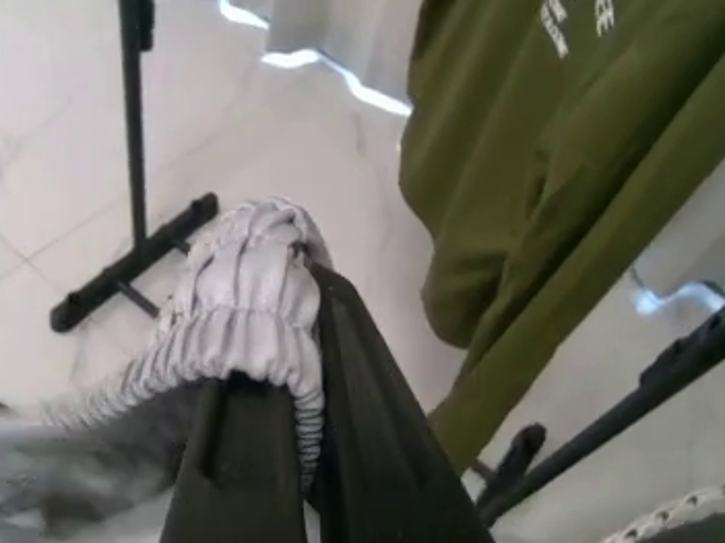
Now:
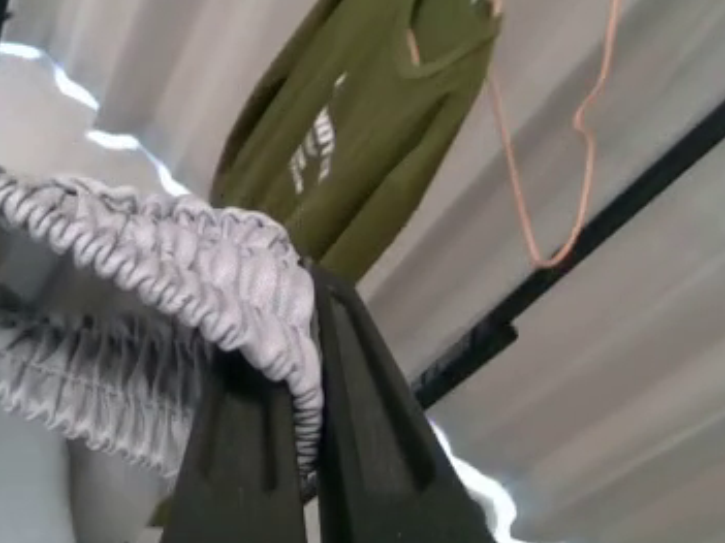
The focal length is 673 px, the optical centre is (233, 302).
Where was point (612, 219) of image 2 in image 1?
out of view
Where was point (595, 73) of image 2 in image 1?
out of view
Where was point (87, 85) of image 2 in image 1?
[253, 6]
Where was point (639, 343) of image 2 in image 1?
out of view
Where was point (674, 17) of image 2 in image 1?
out of view
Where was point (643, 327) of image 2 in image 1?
out of view
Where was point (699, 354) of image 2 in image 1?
out of view
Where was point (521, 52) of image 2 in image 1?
out of view
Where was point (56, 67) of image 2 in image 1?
out of view
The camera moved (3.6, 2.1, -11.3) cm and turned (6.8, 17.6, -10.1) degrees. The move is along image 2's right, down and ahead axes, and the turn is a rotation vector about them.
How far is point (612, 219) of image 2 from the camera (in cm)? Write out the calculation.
In image 1: out of view, so can't triangulate
Depth by eye ~ 56.2 cm
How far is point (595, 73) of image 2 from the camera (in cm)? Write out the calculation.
In image 1: out of view, so can't triangulate
Depth by eye ~ 108.1 cm
